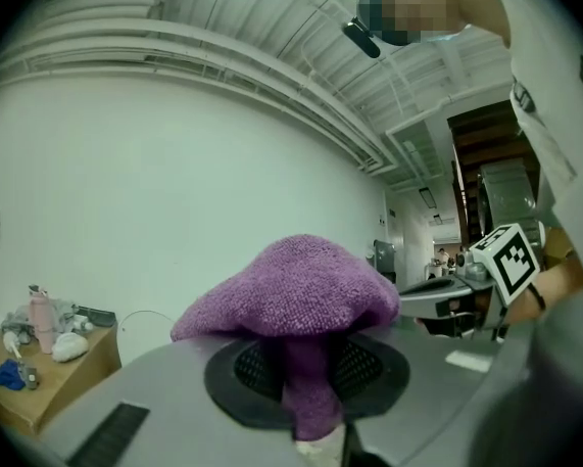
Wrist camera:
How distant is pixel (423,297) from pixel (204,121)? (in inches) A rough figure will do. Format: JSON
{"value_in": 62}
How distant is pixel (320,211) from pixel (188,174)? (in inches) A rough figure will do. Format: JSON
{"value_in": 47}
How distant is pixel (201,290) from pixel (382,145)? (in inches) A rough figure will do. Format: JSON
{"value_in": 92}
